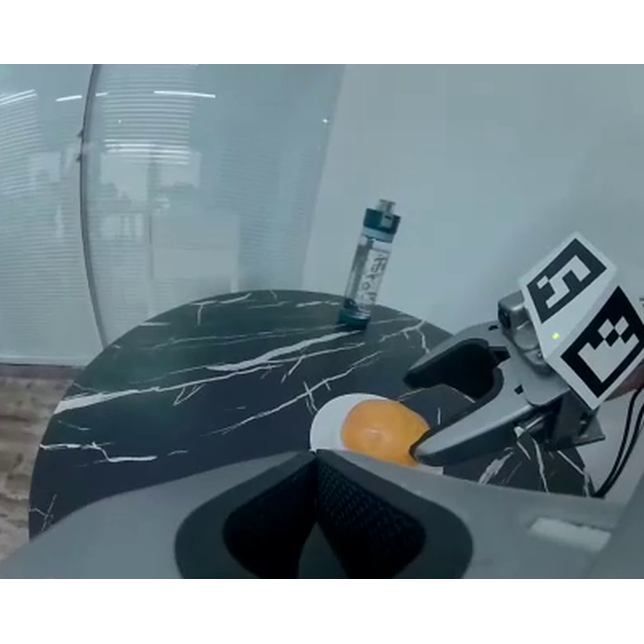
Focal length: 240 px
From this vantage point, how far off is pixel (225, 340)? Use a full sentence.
The z-distance from the camera to pixel (225, 340) is 383 mm.
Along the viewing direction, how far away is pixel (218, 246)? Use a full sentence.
The distance between the lens and pixel (218, 246) is 919 mm.
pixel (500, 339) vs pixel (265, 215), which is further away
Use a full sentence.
Of the two, pixel (500, 339) and pixel (265, 215), the farther is pixel (265, 215).
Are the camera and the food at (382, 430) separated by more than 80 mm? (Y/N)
Y
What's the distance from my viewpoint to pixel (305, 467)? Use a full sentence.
Looking through the camera, pixel (305, 467) is about 93 mm away.
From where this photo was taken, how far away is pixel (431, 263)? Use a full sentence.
Measured from the camera, pixel (431, 263) is 759 mm away.
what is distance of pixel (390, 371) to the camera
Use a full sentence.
Pixel (390, 371) has a depth from the camera of 397 mm.
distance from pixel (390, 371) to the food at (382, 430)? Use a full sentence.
The 3D distance between pixel (390, 371) and the food at (382, 430) comes to 202 mm.
